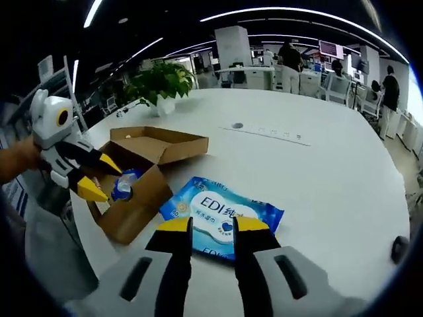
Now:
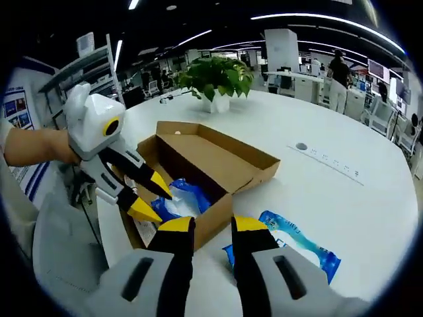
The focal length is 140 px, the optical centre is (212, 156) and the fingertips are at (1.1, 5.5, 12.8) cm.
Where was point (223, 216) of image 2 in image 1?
[155, 184]
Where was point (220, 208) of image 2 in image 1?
[150, 176]
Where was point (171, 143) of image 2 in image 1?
[121, 144]
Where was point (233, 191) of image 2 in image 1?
[158, 162]
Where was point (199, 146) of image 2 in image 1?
[146, 143]
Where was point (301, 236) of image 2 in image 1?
[228, 192]
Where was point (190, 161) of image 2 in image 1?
[134, 152]
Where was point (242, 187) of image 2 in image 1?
[162, 157]
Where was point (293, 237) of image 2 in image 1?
[221, 194]
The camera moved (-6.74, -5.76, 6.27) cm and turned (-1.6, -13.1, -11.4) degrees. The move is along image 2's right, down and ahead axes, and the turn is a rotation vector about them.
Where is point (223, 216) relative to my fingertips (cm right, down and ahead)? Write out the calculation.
Match in image 1: (155, 184)
Lens distortion: too large to triangulate
Depth ≈ 19.2 cm
Right of the camera ≈ 1.6 cm
Down from the camera ≈ 9.0 cm
From the fingertips = (right, down, depth) - fingertips = (1.6, 9.0, 19.2) - (1.1, 5.5, 12.8) = (0.5, 3.5, 6.4) cm
Would the fingertips close on that exact spot? no
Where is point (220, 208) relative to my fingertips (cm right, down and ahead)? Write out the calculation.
Match in image 1: (150, 176)
Lens distortion: small
Corrected for the turn = (150, 176) rotated by (1.6, 13.1, 11.4) degrees = (183, 162)
Disparity in y = 162 - 208 = -46 px
Pixels from centre = 162 - 156 = 6 px
Depth = (focal length · move down - pixels from centre · move ahead) / disparity = (140 · (-5.76) - 6 · 6.27) / (-46) = (-806.4 - 37.62) / (-46) = -844.02 / (-46) = 18.3 cm
Right of the camera ≈ 1.1 cm
Down from the camera ≈ 7.2 cm
From the fingertips = (right, down, depth) - fingertips = (1.1, 7.2, 18.3) - (1.1, 5.5, 12.8) = (0.0, 1.7, 5.5) cm
Would the fingertips close on that exact spot? no
